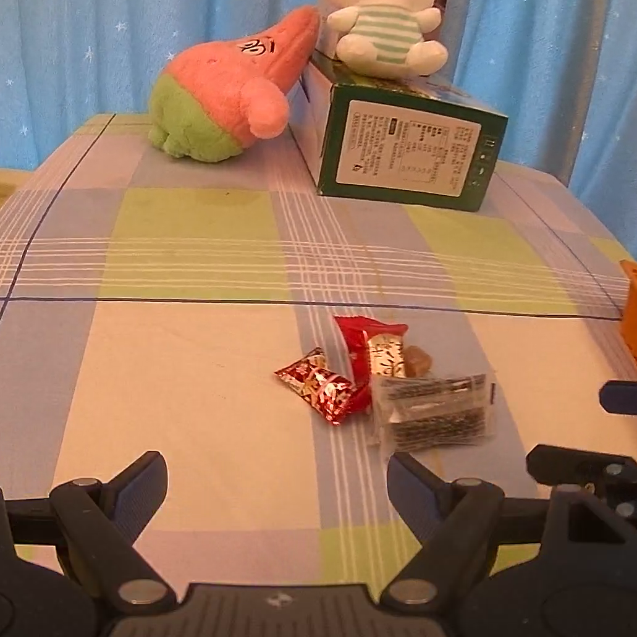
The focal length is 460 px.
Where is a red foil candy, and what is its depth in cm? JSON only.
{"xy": [322, 385], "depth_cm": 28.2}
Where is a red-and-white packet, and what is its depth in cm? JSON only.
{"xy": [374, 345], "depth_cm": 28.2}
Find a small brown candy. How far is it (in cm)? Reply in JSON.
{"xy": [417, 359], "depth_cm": 30.9}
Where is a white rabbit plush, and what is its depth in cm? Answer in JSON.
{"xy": [383, 12], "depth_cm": 37.2}
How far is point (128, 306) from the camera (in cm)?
32.9
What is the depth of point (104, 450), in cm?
24.7
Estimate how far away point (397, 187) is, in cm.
47.8
